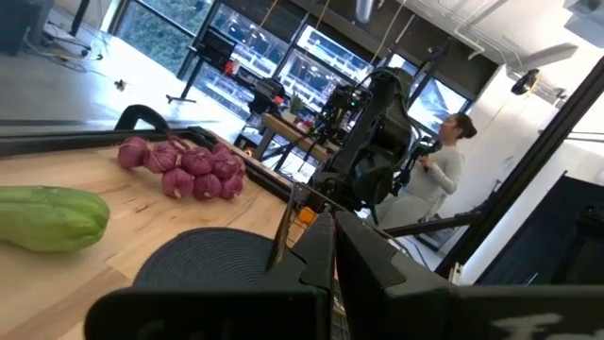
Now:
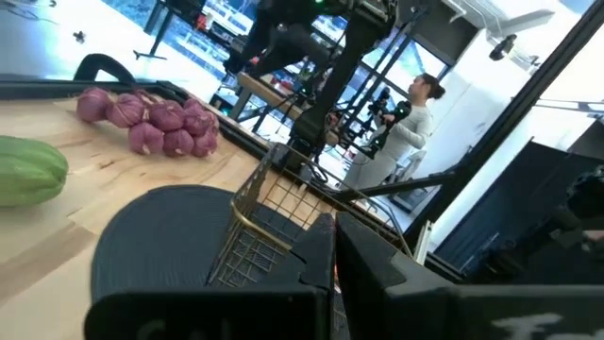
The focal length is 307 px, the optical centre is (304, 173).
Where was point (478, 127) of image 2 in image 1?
[506, 161]
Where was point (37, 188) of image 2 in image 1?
[82, 235]
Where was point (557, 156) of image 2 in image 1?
[593, 190]
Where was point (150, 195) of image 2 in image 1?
[180, 239]
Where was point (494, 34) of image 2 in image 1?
[515, 69]
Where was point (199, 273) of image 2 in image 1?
hidden
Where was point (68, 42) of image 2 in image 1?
[110, 90]
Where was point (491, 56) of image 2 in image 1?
[513, 90]
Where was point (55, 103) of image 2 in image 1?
[99, 151]
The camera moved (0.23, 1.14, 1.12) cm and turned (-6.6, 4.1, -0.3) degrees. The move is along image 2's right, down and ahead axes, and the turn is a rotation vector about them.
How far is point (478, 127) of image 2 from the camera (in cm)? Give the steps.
Match in image 1: (506, 161)
Lens distortion: small
Corrected for the turn = (506, 161) rotated by (6.6, -4.1, 0.3) degrees = (478, 128)
Disparity in y = 128 - 127 = 1 px, too small to triangulate
Depth by eye ≈ 428.5 cm
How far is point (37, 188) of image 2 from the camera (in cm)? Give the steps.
Match in image 1: (82, 235)
Lens distortion: small
Corrected for the turn = (82, 235) rotated by (6.6, -4.1, 0.3) degrees = (51, 200)
Disparity in x = 51 - 37 = 14 px
Pixels from centre = 51 - 304 = -253 px
Depth = (focal length * move right - pixels from centre * move ahead) / disparity = (307 * 0.23 - (-253) * 1.12) / 14 = (70.61 - (-283.36)) / 14 = 353.97 / 14 = 25.3 cm
